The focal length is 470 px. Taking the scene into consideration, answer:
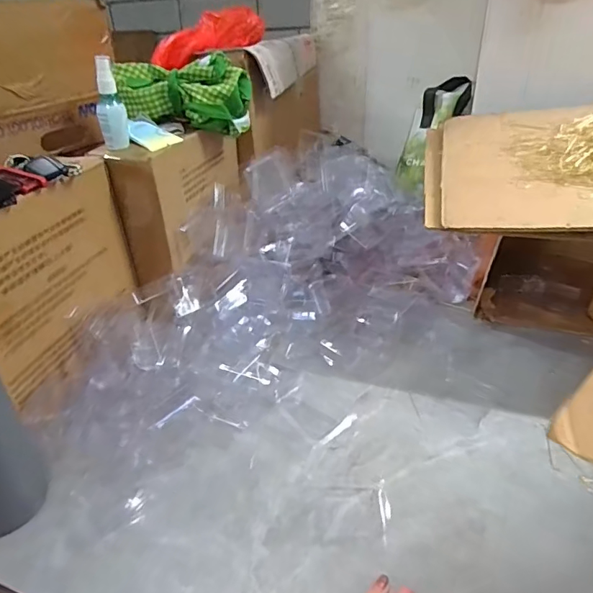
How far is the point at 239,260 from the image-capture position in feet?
2.322

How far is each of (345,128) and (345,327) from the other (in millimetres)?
625

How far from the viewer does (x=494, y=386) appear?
24.25 inches

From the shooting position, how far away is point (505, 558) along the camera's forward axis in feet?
1.454

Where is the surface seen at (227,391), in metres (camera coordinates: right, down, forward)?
(-0.087, 0.119, 0.592)

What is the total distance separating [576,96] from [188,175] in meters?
0.721

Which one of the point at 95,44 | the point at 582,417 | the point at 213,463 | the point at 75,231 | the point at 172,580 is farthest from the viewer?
the point at 95,44

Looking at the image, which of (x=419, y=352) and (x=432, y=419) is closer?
(x=432, y=419)

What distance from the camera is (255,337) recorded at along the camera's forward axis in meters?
0.647

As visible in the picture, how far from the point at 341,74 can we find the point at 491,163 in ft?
1.871

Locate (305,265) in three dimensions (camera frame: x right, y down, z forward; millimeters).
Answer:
(14, -52, 776)

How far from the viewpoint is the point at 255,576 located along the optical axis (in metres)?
0.430

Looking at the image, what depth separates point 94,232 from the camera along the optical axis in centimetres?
63.0

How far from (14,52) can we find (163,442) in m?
0.622

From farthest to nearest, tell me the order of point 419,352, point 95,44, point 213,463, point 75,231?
point 95,44 > point 419,352 > point 75,231 > point 213,463

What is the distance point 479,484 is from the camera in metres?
0.504

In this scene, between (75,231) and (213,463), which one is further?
(75,231)

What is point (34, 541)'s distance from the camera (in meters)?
0.471

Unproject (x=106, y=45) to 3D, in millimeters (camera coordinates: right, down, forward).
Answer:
(-342, -450, 814)

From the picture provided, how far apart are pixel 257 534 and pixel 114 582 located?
13.5 centimetres

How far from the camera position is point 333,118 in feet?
3.760

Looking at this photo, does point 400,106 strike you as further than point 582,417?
Yes

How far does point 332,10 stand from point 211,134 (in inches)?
19.48
